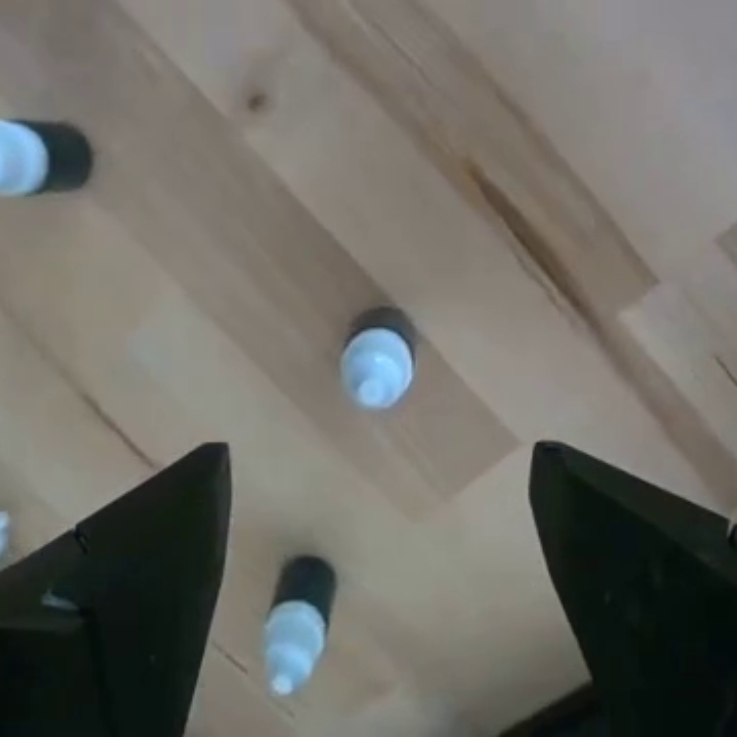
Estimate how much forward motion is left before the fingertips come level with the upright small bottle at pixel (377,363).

2 in.

